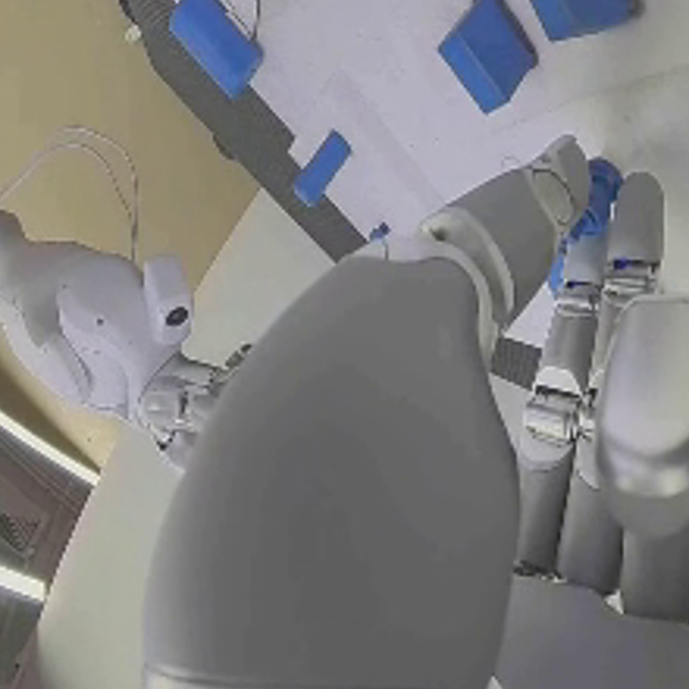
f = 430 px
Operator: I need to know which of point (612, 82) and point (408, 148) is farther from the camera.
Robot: Point (408, 148).
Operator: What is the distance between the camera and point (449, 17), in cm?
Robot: Approx. 11.8 centimetres.
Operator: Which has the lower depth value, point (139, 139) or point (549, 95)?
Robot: Point (549, 95).
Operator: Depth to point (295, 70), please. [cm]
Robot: Approx. 24.3 centimetres.
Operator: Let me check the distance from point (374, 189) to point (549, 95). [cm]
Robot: Approx. 16.6 centimetres.
